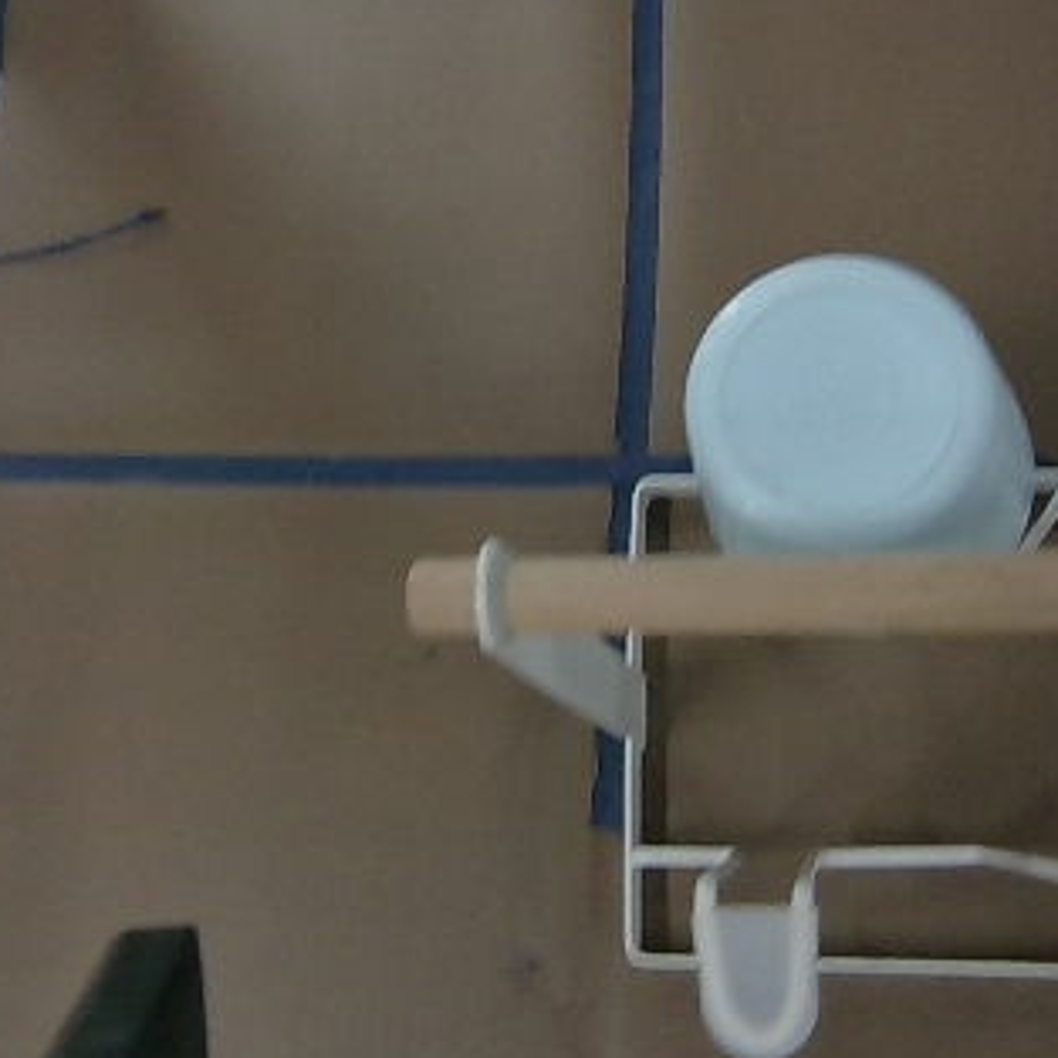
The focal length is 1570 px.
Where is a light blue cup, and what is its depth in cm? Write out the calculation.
Location: (856, 424)
Edges: (687, 405), (1019, 405)
Size in pixels = 1019 - 687 = 332 px
Physical size ≈ 6.5 cm
Distance = focal length × physical size / size in pixels = 1570 × 6.5 / 332 = 30.7 cm
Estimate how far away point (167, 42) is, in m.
0.551
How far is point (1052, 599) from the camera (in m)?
0.253
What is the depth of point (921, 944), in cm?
40.3
